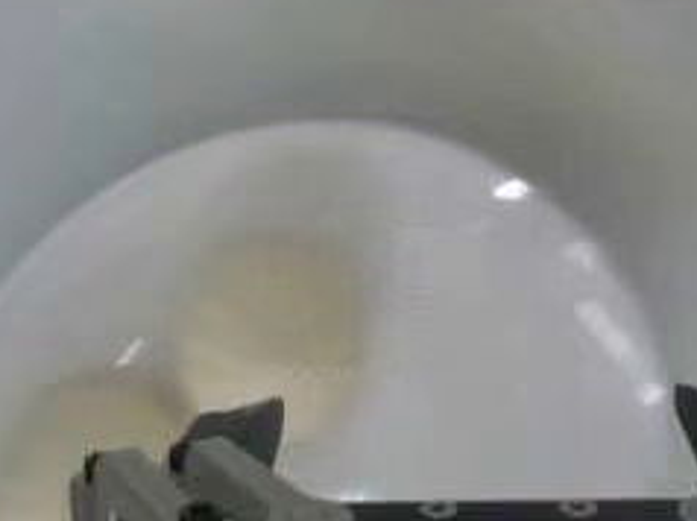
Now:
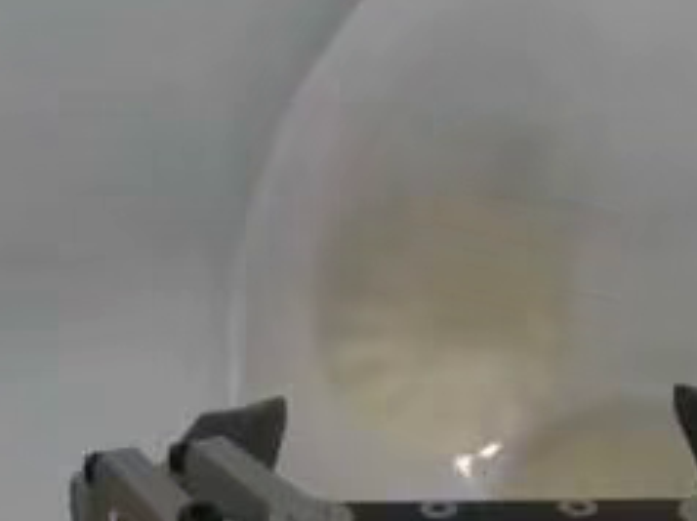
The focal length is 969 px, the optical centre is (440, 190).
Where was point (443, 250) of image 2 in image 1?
[108, 428]
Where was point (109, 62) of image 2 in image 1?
out of view
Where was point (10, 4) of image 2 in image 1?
out of view
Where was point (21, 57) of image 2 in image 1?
out of view
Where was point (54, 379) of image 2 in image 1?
out of view
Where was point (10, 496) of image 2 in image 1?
out of view
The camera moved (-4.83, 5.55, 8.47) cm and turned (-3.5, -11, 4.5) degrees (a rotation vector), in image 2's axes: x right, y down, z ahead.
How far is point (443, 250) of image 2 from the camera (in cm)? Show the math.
Match in image 1: (108, 428)
Lens distortion: small
Without the rotation = (108, 428) rotated by (3.5, 11, -4.5) degrees = (324, 374)
Disparity in y = 374 - 250 = 124 px
Pixels from centre = 374 - 190 = 184 px
Depth = (focal length · move down - pixels from centre · move ahead) / disparity = (969 · 5.55 - 184 · 8.47) / 124 = (5377.95 - 1558.48) / 124 = 3819.47 / 124 = 30.8 cm
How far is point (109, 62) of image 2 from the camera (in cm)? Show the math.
Match in image 1: out of view, so can't triangulate
Depth by eye ≈ 30.0 cm
